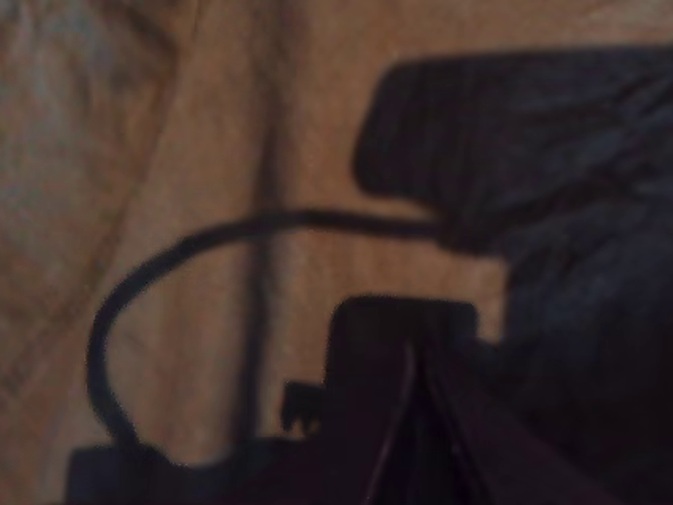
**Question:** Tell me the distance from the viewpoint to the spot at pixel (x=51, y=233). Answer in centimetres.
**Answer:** Roughly 18.7 centimetres.

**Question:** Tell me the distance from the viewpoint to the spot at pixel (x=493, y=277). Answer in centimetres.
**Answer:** Roughly 13.5 centimetres.

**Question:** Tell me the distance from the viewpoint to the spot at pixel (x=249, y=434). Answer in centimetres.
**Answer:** Roughly 16.1 centimetres.

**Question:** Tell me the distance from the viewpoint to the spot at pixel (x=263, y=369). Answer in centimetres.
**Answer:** Roughly 15.9 centimetres.

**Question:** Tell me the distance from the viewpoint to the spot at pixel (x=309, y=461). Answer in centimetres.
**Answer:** Roughly 9.0 centimetres.

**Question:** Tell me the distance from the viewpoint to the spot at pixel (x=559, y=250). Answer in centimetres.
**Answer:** Roughly 12.9 centimetres.

